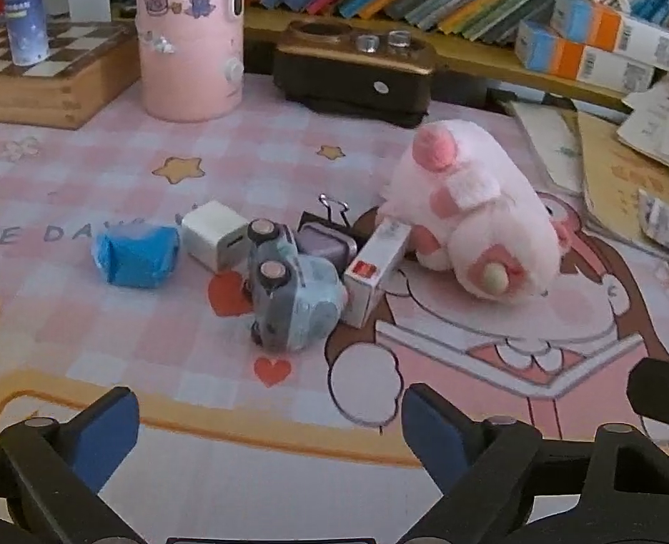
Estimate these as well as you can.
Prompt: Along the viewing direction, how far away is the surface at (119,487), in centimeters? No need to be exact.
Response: 18 cm.

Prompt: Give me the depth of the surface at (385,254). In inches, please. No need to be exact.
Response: 10 in.

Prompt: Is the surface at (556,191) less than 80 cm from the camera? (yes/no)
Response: Yes.

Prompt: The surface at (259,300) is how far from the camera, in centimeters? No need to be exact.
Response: 23 cm.

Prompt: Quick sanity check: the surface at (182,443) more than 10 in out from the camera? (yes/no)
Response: No.

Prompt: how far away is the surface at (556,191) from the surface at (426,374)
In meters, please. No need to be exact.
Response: 0.22 m.

